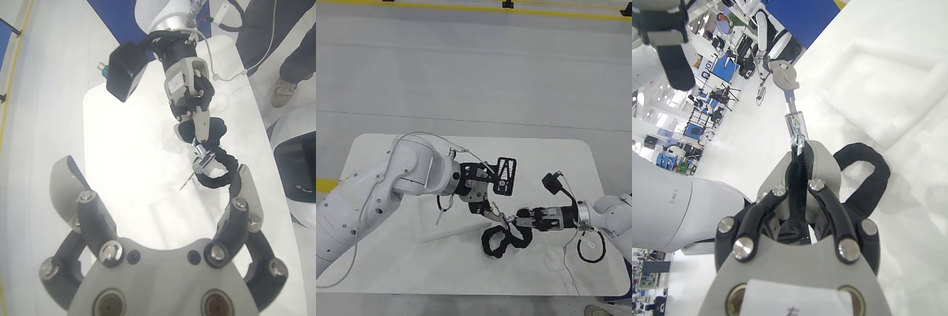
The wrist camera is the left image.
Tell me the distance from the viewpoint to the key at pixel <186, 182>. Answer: 40.5 cm.
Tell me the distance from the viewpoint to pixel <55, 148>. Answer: 166.5 cm.
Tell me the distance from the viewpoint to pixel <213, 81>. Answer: 41.3 cm.
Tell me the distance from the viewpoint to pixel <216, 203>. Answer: 36.9 cm.
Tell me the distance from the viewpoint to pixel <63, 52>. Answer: 185.5 cm.
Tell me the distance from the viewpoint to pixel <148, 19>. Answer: 21.4 cm.
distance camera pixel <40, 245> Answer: 160.4 cm.
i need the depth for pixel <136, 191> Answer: 46.1 cm.
